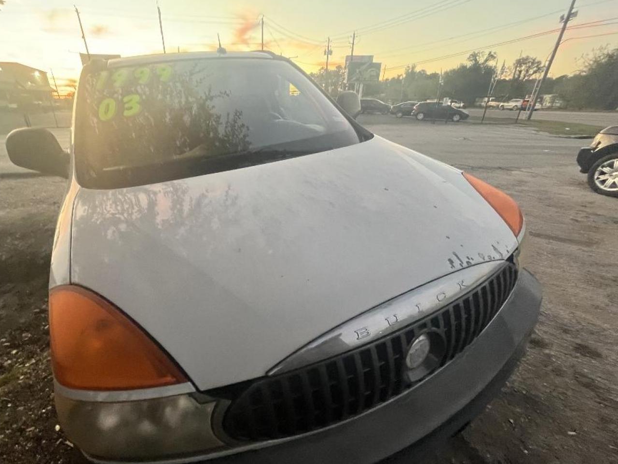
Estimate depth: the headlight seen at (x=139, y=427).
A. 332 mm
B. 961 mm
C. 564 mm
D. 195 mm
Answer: B. 961 mm
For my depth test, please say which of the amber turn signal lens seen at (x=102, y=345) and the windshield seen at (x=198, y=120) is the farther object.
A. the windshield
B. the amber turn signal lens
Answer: A. the windshield
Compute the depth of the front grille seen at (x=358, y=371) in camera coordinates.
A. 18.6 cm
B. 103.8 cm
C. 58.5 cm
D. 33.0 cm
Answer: B. 103.8 cm
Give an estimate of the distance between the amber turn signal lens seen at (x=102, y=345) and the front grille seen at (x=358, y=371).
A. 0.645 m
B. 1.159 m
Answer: A. 0.645 m
